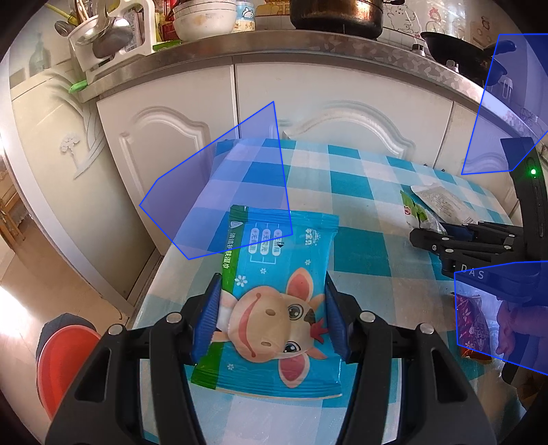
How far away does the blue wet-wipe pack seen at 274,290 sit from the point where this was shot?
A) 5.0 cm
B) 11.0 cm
B
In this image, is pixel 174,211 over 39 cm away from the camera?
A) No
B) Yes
B
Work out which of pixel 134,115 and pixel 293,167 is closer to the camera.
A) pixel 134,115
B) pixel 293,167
B
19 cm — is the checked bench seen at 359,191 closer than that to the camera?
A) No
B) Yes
A
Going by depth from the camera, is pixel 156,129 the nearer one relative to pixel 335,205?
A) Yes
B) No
B
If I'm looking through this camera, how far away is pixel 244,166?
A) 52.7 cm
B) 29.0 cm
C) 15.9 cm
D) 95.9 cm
B
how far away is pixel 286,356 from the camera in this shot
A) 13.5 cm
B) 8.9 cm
B
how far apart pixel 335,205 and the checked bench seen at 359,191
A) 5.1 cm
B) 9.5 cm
A
